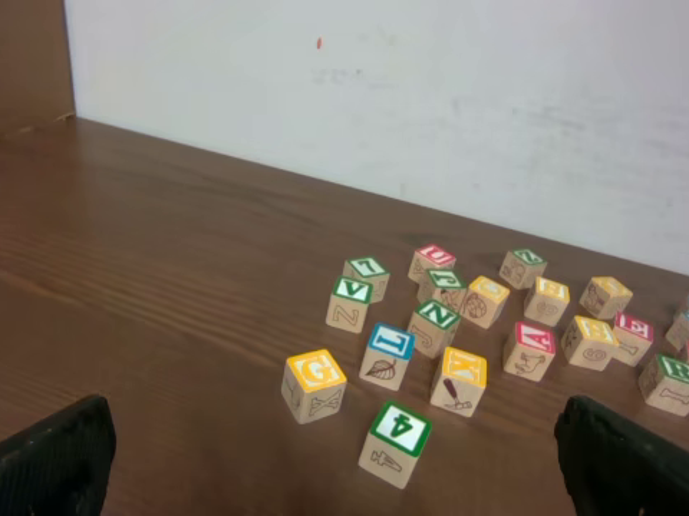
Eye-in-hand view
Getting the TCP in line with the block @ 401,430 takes forty millimetres right and one hundred thirty-two millimetres down.
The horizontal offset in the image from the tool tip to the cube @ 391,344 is forty-two millimetres right.
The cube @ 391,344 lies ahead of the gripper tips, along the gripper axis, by one hundred ninety-five millimetres.
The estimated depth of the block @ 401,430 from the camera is two hundred sixty-five millimetres.
